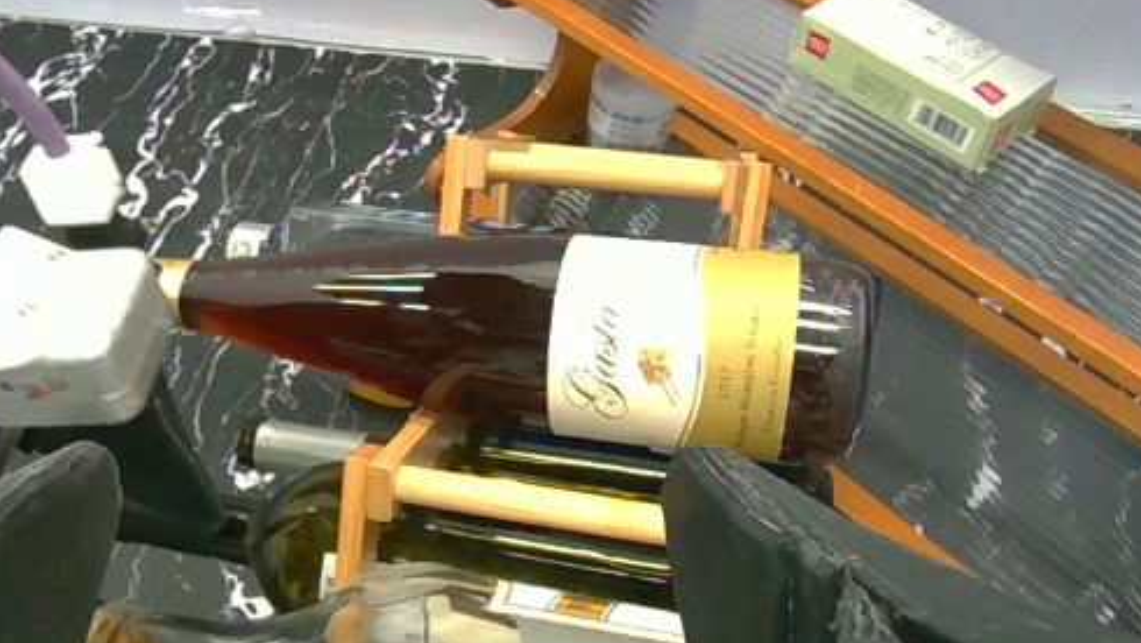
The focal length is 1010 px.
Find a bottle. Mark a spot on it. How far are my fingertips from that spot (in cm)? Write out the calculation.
Where the fingertips would meet: at (390, 466), depth ≈ 14.9 cm
Bottle: at (629, 341), depth ≈ 34.1 cm
Forward = object depth - fingertip depth = 34.1 - 14.9 = 19.2 cm
Right of the fingertips ≈ 7.0 cm
Down from the fingertips ≈ -1.9 cm
Distance = √(forward² + right² + down²) = √(19.2² + 7.0² + (-1.9)²) = 20.5 cm
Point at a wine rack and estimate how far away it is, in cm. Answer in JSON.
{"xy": [397, 481], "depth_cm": 34.0}
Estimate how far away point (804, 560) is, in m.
0.097
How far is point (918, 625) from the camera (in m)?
0.079
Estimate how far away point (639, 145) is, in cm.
67.4
